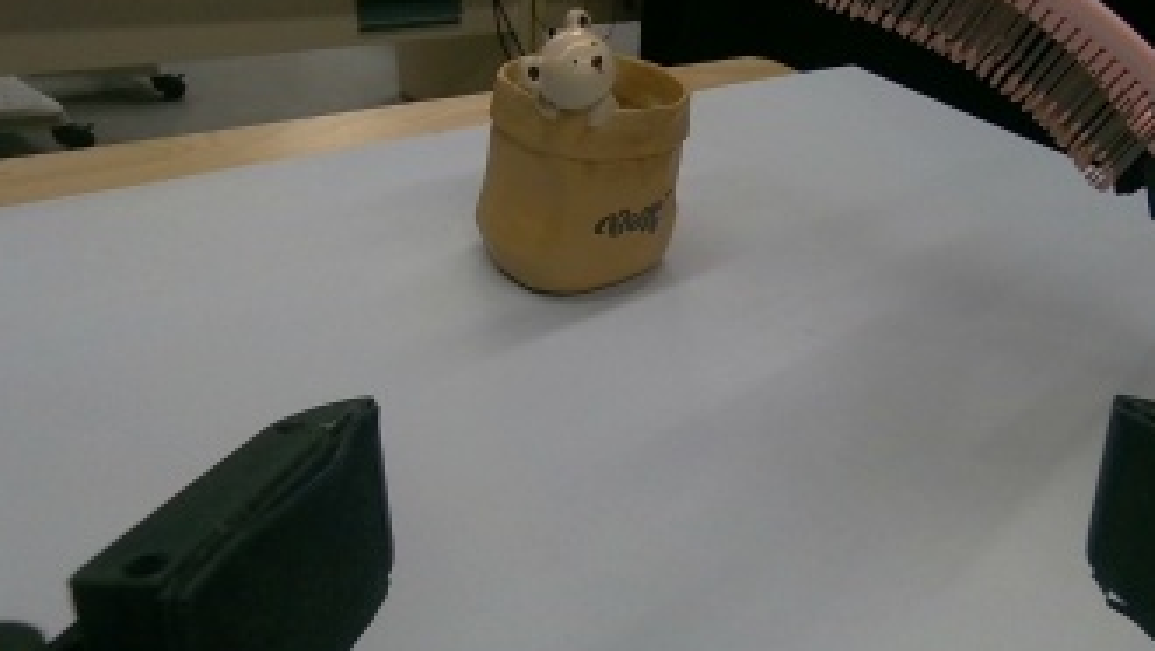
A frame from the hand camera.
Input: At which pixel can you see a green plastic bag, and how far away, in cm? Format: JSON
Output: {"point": null, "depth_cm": null}
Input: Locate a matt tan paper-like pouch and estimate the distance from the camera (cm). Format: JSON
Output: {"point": [582, 180], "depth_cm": 28.4}
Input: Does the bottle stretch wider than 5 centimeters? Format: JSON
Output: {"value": null}
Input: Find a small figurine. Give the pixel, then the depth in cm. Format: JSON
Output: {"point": [568, 71], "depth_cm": 25.3}
